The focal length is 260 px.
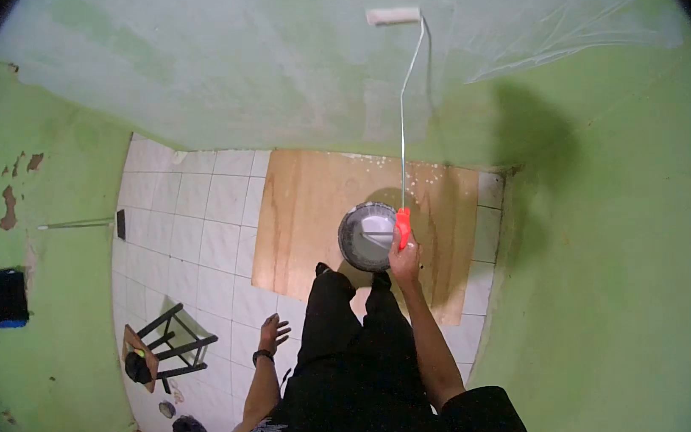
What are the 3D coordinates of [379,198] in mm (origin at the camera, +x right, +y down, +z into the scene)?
(186, -98, 1421)

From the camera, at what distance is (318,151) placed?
1.444m

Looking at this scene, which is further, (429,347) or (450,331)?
(450,331)

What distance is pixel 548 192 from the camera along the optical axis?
32.30 inches

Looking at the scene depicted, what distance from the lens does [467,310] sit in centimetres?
124.6

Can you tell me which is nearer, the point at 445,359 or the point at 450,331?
the point at 445,359

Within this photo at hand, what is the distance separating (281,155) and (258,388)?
52.22 inches

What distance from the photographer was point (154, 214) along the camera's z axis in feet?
5.309

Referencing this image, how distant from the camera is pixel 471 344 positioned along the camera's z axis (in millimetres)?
1225

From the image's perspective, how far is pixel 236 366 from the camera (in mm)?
1410

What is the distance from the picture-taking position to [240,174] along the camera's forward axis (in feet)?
5.051

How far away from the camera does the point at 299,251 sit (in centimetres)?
145.5

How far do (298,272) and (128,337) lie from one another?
3.599ft

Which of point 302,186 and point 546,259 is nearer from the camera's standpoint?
point 546,259

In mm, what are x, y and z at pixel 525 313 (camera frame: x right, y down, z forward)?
(737, 385, 828)

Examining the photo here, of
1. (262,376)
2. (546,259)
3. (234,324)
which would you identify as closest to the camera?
(262,376)

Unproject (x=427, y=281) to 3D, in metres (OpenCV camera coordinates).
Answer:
(0.426, 0.340, 1.288)

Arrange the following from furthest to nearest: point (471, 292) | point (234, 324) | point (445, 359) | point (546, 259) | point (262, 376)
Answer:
point (234, 324)
point (471, 292)
point (546, 259)
point (262, 376)
point (445, 359)

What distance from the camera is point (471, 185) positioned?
1.324 meters

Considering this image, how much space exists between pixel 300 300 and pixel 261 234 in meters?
0.444

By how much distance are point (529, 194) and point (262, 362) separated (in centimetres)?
121.5

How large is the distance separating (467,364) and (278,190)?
4.989 ft

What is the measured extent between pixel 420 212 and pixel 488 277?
53.4 centimetres
